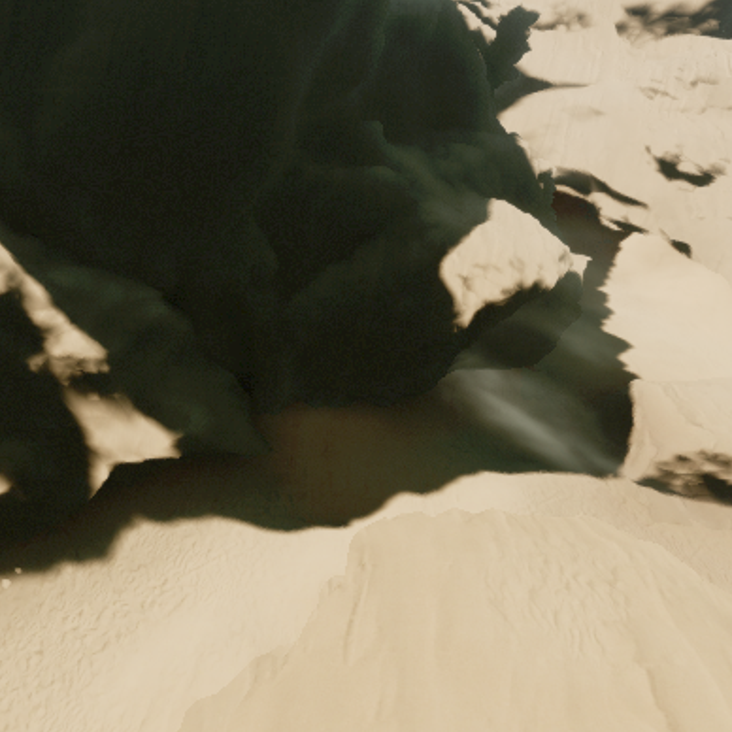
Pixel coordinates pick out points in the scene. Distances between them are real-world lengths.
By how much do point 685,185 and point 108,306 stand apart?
59339 mm

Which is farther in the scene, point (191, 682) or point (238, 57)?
point (238, 57)

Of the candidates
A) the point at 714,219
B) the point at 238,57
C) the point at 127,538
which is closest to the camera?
the point at 127,538

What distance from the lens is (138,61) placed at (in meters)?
26.6

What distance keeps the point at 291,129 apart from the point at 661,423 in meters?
26.5

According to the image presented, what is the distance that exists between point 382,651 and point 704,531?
2674 centimetres

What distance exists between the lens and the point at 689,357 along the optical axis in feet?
162

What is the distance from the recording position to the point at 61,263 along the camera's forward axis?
27.6m

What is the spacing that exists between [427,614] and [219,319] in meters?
23.6

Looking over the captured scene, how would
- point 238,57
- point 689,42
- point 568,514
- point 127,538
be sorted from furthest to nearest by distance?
1. point 689,42
2. point 568,514
3. point 238,57
4. point 127,538

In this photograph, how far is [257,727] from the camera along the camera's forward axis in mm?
14350

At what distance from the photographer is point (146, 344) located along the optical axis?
28.2 metres

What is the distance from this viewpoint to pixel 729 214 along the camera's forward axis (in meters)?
60.4

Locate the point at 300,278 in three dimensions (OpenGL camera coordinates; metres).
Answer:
(-4.11, 5.42, -35.96)

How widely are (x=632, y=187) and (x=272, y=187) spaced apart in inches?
1742

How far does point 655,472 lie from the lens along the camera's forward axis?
36.3m

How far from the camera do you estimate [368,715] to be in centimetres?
1309

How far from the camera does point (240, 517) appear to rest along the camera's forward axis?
93.7 feet

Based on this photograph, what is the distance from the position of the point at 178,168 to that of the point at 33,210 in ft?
25.9

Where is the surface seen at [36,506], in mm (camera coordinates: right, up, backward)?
(-13330, -5628, -23276)

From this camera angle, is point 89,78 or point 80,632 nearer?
point 80,632

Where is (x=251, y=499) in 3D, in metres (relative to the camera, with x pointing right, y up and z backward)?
(-5.73, -6.32, -29.57)

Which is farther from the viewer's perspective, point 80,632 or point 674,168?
point 674,168
